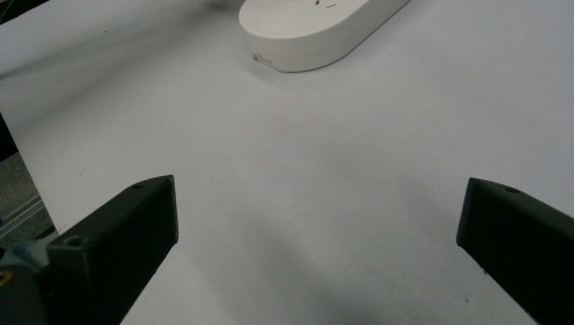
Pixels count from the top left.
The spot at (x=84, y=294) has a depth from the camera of 2.2 inches.
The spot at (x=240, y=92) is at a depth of 9.0 inches.
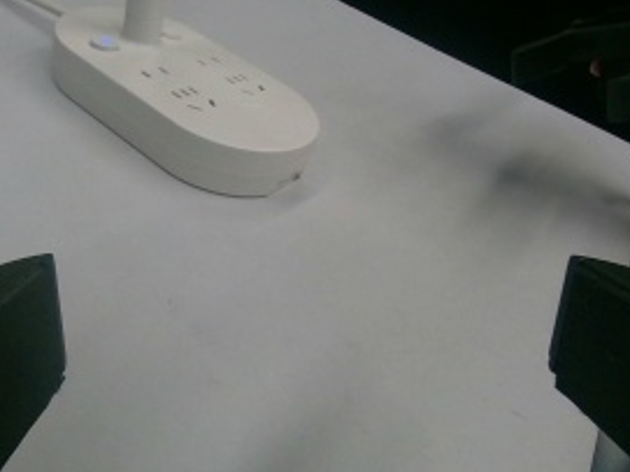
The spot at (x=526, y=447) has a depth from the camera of 8.2 inches.
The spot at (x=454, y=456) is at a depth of 7.6 inches.
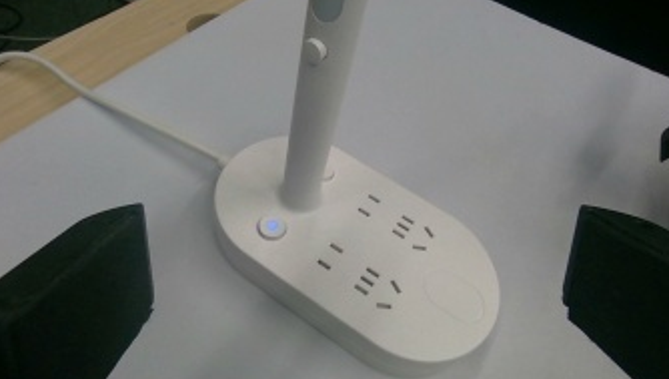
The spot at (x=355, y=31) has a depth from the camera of 6.5 inches.
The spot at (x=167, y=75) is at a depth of 13.8 inches.
